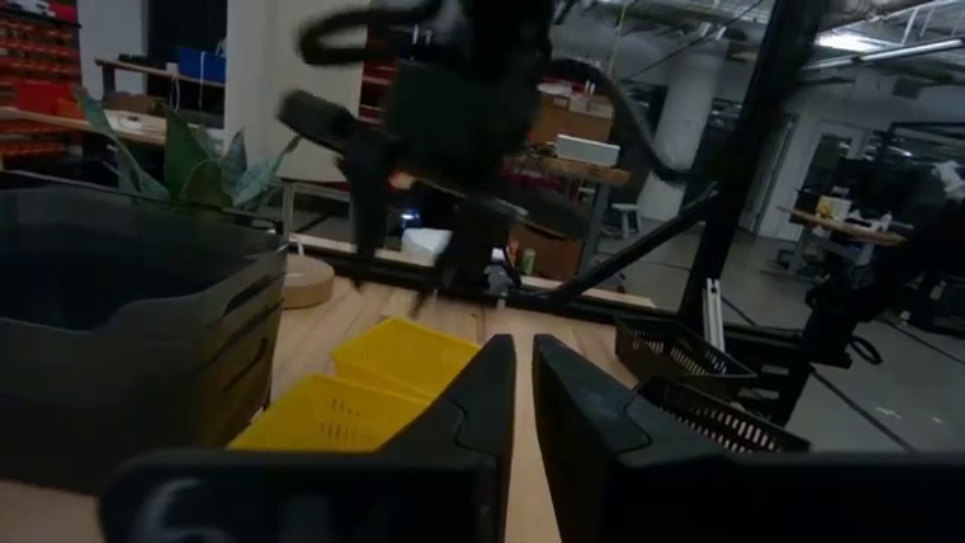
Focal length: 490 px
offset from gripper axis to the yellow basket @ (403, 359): 3.7 inches left, 7.4 inches down
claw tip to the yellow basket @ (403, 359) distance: 15.3 inches
